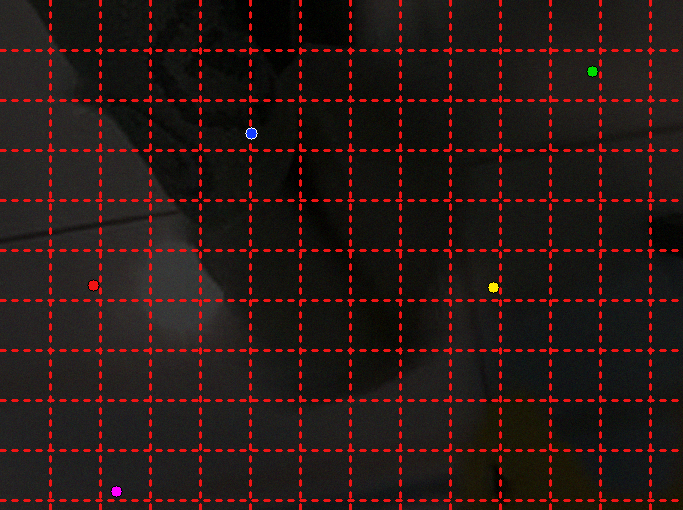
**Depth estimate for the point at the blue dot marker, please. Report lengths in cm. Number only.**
8.9

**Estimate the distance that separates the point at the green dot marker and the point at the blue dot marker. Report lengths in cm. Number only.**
62.1

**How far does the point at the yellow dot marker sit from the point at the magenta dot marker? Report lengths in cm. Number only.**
29.5

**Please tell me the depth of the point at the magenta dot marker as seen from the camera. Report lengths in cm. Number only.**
67.0

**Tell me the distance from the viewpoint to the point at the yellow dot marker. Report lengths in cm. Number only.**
67.2

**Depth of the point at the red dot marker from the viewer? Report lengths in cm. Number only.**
66.3

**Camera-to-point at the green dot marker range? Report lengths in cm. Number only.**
67.1

